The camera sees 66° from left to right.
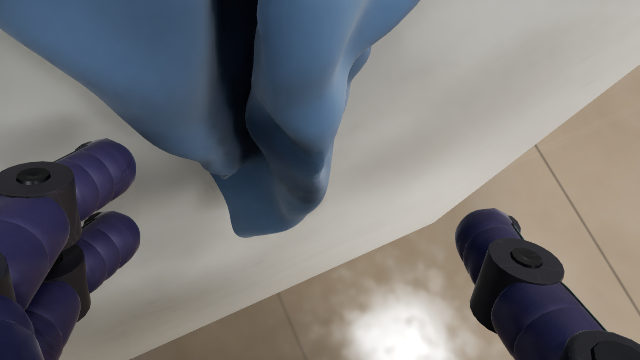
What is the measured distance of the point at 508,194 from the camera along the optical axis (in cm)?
97.5

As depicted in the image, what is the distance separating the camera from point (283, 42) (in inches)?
2.90

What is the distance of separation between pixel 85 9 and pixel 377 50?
10.2 cm

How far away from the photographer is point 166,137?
0.094 meters

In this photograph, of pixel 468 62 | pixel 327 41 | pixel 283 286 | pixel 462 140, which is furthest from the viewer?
pixel 283 286

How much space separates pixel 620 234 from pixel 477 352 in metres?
0.385

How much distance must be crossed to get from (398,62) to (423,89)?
1.51 inches

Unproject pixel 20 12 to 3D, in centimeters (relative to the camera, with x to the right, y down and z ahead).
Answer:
(-3.8, -2.1, 6.2)

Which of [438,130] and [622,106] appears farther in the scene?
[622,106]

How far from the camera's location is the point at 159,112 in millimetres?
86

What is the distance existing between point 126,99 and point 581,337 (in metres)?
0.076

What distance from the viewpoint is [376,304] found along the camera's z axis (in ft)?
2.881

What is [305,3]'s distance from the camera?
0.224ft

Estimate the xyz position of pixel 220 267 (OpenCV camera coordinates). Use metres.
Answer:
(-0.072, 0.064, 0.358)

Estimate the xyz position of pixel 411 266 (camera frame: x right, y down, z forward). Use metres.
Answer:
(0.169, 0.159, 0.907)

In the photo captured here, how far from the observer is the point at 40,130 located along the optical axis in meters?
0.115

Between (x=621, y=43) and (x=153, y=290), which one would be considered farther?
(x=153, y=290)

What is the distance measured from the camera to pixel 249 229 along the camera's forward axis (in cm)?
17.2

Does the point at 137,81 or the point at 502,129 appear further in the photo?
the point at 502,129

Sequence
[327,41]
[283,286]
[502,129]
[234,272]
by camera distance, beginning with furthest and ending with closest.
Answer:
[283,286]
[234,272]
[502,129]
[327,41]

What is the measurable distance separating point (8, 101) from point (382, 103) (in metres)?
0.131

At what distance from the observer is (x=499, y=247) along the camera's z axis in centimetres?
8.3

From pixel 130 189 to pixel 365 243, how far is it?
483mm
